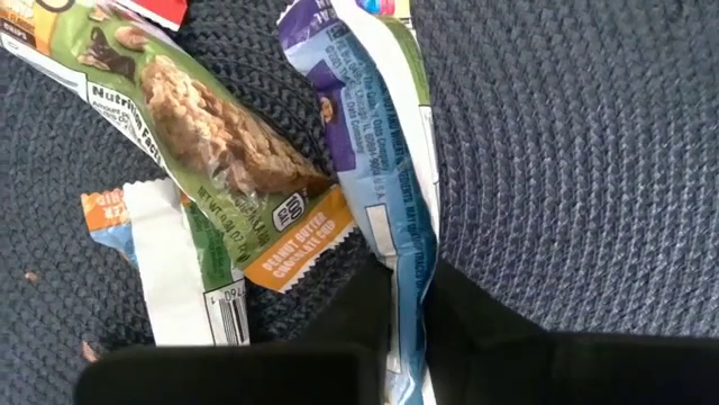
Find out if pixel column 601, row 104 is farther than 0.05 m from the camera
Yes
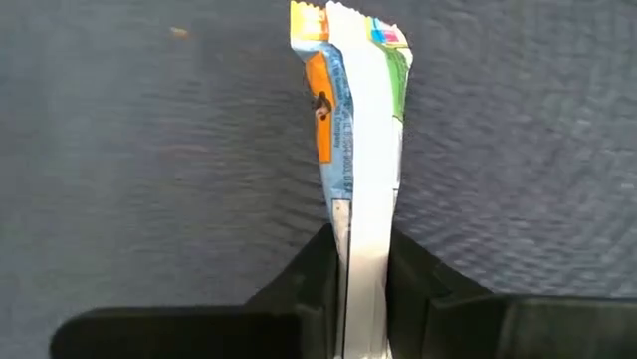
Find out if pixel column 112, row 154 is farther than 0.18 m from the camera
No
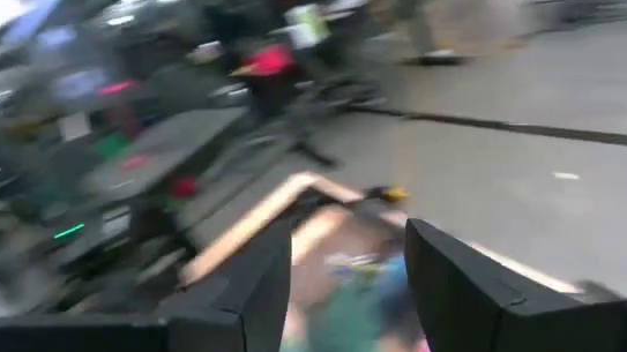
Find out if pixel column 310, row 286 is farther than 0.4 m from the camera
Yes
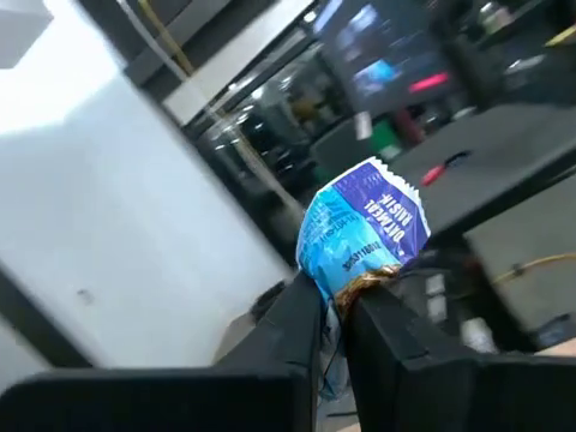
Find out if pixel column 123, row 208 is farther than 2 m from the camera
Yes
